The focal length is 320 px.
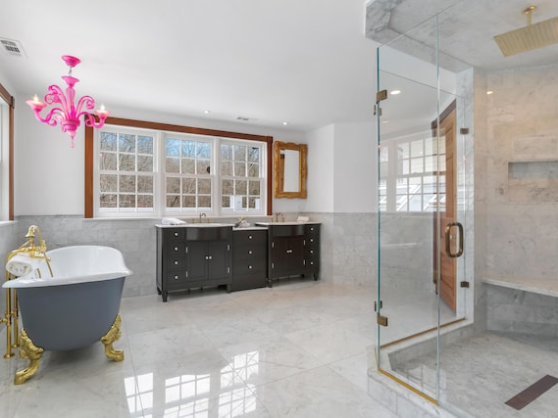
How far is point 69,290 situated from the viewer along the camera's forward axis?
2.17 m

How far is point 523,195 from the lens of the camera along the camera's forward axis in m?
2.94

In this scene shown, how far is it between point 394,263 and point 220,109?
305cm

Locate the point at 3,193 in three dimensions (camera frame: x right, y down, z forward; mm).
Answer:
(-2996, -171, 3415)

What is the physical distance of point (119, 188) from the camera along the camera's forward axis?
437cm

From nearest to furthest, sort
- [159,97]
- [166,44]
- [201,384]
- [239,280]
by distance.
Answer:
1. [201,384]
2. [166,44]
3. [159,97]
4. [239,280]

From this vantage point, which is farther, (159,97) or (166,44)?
(159,97)

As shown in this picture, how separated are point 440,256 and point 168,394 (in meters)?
2.36

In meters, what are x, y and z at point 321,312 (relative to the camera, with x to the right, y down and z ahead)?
(0.48, 1.19, 3.67)

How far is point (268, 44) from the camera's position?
8.75ft

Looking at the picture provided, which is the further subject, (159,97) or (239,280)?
(239,280)

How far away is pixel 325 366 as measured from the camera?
240cm

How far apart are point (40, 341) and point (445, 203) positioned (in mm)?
3374

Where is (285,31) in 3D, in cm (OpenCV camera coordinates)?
(5, -137, 248)

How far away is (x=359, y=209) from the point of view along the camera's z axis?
5.16m

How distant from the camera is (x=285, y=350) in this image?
265 centimetres

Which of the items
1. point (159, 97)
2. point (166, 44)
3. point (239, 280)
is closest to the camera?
point (166, 44)

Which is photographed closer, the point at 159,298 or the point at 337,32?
the point at 337,32

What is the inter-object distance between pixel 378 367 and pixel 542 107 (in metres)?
2.63

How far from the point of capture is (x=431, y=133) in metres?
2.79

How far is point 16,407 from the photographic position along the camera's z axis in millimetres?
1862

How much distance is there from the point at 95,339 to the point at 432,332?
8.21 feet

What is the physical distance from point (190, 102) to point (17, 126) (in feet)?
6.72
